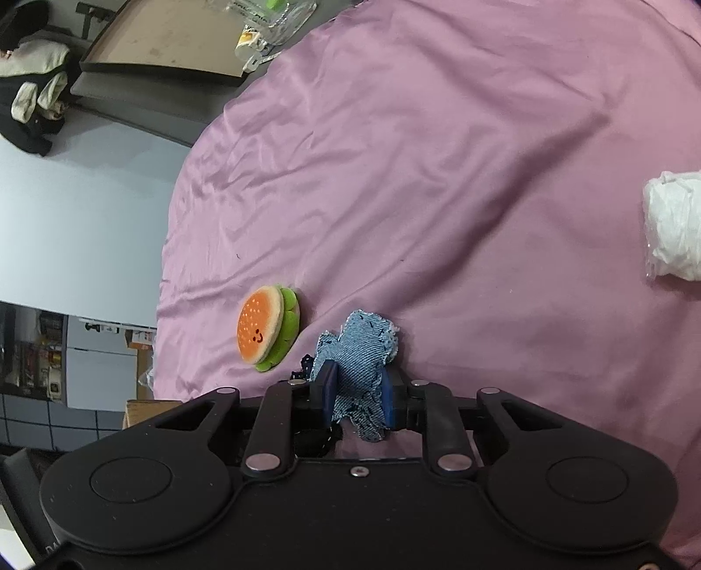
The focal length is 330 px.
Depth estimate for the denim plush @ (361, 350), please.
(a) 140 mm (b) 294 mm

a

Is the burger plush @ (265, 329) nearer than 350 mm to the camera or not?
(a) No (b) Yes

b

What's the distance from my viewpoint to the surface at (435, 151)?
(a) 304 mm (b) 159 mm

b

